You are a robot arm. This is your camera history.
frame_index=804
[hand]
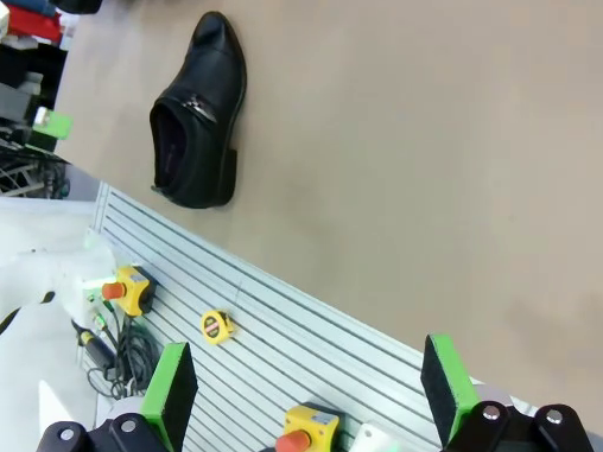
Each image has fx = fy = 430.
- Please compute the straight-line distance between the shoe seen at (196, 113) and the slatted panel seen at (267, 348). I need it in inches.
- I'd say 15.6 in.
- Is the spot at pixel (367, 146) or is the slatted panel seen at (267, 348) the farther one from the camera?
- The slatted panel seen at (267, 348) is more distant.
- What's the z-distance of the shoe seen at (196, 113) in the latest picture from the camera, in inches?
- I'd estimate 19.0 in.
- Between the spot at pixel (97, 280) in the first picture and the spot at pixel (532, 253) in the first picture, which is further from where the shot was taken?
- The spot at pixel (97, 280) in the first picture is further away.
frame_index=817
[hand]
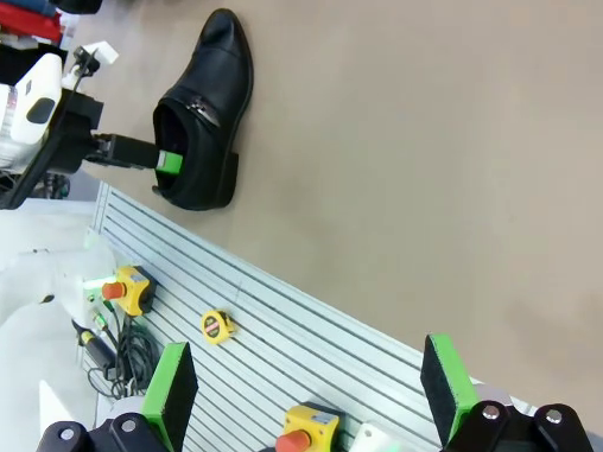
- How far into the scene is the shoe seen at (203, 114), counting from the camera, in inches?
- 19.2 in, roughly.
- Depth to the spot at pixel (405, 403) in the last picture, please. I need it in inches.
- It's about 21.6 in away.
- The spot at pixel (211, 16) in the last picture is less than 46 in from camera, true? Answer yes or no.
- Yes.
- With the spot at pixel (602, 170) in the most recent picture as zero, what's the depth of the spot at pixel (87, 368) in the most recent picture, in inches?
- It's 28.5 in farther away.
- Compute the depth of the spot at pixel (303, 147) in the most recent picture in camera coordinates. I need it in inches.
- 19.1 in from the camera.
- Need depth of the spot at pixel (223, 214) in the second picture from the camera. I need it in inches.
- The spot at pixel (223, 214) in the second picture sits about 21.9 in away.
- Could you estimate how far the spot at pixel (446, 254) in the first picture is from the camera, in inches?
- 15.4 in, roughly.
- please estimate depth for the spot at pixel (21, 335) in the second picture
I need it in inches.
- 71.5 in or so.
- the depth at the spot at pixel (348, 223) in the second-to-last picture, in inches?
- About 17.8 in from the camera.
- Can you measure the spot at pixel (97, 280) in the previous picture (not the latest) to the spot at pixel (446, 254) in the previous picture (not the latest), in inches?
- ~30.3 in
